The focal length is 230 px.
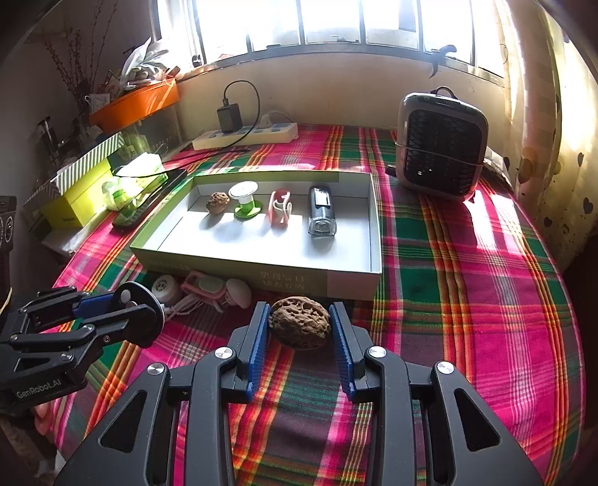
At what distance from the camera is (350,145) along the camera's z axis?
404 millimetres

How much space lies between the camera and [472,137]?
18.0cm

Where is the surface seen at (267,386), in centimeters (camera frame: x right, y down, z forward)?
(-2.0, 9.2, 13.6)

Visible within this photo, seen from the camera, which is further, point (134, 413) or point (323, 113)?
point (323, 113)

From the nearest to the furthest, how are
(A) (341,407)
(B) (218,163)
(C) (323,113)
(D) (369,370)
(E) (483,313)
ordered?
(D) (369,370)
(A) (341,407)
(E) (483,313)
(B) (218,163)
(C) (323,113)

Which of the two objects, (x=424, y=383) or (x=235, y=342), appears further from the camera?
(x=235, y=342)

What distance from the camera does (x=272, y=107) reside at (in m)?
0.502

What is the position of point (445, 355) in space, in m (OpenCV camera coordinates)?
(0.110, 0.077, 0.132)

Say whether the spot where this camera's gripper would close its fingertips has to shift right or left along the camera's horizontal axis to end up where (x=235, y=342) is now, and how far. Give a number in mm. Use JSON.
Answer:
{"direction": "left", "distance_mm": 27}

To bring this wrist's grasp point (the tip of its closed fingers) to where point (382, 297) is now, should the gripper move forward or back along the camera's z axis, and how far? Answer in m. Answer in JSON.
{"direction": "forward", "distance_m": 0.045}

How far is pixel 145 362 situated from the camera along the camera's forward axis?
0.486 ft

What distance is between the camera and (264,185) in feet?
0.927

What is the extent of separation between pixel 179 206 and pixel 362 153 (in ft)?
1.025

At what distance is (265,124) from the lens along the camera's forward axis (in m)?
0.453

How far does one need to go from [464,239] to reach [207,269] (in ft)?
0.871

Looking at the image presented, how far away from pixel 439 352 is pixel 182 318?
211 mm

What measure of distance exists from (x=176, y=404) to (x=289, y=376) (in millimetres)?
91

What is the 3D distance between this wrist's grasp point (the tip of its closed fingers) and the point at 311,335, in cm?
3.0

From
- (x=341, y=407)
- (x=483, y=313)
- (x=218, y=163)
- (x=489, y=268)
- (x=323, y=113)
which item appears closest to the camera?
(x=341, y=407)

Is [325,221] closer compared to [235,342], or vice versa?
[235,342]

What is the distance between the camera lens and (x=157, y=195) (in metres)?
0.325

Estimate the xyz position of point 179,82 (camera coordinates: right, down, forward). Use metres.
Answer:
(-0.341, -0.486, 0.467)

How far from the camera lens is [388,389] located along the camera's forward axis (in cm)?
5.9

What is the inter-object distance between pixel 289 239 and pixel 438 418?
0.201 meters

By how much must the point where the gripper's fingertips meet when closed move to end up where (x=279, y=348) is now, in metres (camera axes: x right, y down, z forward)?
(-0.014, 0.034, 0.026)

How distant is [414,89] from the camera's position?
14.90 inches

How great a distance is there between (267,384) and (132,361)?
126 mm
